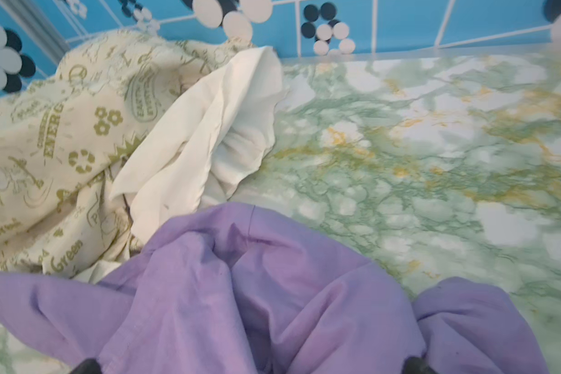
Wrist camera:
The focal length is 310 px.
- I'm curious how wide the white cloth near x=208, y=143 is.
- 12.2 cm
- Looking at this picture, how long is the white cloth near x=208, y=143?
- 26.1 cm
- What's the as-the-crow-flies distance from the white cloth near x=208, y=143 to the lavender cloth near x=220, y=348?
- 20.8 cm
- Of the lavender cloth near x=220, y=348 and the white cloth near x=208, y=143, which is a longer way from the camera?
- the white cloth
